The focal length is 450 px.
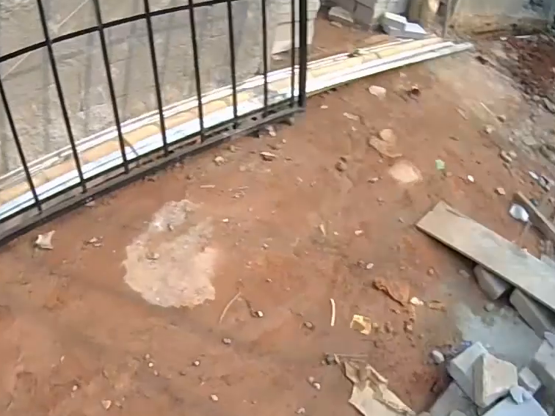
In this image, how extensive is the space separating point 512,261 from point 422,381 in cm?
89.6

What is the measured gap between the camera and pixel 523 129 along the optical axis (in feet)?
12.431

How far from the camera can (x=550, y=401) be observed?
169.2cm

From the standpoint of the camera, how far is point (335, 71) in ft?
10.776

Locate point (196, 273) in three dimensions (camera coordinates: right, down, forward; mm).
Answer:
(-328, 261, 1786)

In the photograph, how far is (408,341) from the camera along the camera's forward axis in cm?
184.6

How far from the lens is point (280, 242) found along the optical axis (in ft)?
6.560

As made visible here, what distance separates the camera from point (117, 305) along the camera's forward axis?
5.397 ft

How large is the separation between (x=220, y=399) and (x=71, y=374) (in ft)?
1.779

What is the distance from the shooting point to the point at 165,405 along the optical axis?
1.408 m

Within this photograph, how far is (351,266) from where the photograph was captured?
6.650 ft

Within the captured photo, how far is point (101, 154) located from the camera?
203.4cm

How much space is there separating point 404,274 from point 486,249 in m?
0.550

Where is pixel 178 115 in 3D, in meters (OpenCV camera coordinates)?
(-0.492, -0.489, 2.273)

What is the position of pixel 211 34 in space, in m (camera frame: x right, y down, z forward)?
(-0.310, -0.960, 2.331)
